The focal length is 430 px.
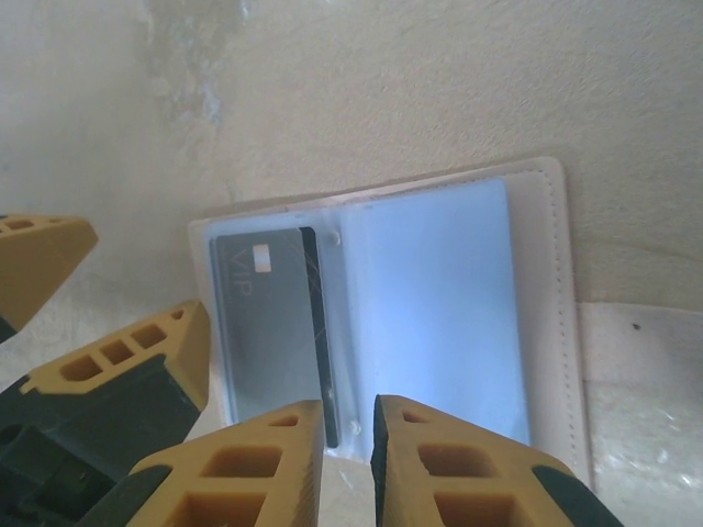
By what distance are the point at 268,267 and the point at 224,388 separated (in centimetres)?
7.1

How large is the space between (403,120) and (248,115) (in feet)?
0.25

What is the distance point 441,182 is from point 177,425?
4.95 inches

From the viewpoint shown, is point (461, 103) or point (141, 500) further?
point (461, 103)

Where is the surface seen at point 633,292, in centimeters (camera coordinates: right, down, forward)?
(7.5, 0.8, 11.3)

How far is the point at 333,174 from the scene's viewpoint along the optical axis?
16.4cm

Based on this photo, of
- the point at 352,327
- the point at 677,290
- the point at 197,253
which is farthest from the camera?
the point at 197,253

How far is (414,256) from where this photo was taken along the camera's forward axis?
14.5cm

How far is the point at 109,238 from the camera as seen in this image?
0.27 m

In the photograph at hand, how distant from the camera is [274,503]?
56 mm

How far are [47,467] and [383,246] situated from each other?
12.2cm

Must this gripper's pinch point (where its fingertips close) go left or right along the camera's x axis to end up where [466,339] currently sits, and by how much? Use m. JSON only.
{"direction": "right", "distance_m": 0.037}

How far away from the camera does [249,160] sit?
0.620 ft

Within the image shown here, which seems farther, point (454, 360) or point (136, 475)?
point (454, 360)

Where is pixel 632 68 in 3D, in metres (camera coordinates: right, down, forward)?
(0.071, -0.048, 0.108)

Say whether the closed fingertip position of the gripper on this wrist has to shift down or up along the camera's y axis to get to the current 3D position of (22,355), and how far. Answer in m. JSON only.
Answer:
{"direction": "down", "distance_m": 0.049}

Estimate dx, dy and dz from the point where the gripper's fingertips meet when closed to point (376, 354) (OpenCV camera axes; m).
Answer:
(0.009, 0.000, 0.064)

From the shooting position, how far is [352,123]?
0.16 m

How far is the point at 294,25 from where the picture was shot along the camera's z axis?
0.17 meters

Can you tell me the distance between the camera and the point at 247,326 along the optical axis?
7.26 inches

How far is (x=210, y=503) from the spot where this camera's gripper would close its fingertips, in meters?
0.04

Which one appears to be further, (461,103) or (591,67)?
(461,103)

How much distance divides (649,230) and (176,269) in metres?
0.21

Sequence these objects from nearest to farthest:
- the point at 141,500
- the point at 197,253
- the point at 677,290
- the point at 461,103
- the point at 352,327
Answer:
the point at 141,500
the point at 677,290
the point at 461,103
the point at 352,327
the point at 197,253

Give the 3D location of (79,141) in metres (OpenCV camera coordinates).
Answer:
(-0.174, -0.077, 0.276)

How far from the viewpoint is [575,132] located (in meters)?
0.12

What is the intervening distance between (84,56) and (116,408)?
9.16 inches
